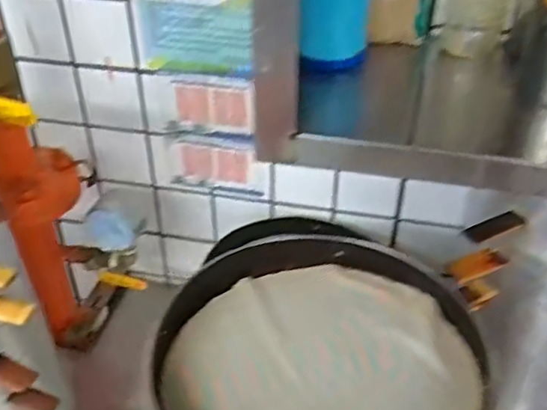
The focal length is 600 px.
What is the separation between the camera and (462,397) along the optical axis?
0.492 meters

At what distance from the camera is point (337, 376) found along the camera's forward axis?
0.518 m

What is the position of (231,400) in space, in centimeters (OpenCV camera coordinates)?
(-3.5, 16.4, 49.2)

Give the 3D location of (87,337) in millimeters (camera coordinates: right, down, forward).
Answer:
(-338, 242, 1085)

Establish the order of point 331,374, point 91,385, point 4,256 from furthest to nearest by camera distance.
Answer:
point 91,385 → point 4,256 → point 331,374

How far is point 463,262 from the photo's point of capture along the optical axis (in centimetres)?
69.2

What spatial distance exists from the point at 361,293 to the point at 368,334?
5.3cm

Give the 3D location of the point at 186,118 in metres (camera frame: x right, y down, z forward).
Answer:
(-0.136, -0.133, 0.958)

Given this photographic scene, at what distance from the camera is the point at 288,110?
1.823 ft

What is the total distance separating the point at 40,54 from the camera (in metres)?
0.938

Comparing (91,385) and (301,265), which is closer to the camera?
(301,265)

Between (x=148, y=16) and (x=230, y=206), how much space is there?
12.98 inches

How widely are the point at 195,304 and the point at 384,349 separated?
18.1 cm

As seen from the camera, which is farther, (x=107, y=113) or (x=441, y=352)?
(x=107, y=113)

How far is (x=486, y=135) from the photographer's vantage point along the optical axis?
768 millimetres

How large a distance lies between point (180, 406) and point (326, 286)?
201mm

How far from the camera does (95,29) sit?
2.966ft

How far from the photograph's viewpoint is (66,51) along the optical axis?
3.052 feet

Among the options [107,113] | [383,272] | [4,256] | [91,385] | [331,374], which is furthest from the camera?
[91,385]

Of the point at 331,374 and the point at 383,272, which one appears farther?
the point at 383,272

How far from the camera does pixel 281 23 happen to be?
51.6 cm

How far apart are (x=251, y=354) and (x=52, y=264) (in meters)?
0.492

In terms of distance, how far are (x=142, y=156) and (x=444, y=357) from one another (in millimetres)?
649
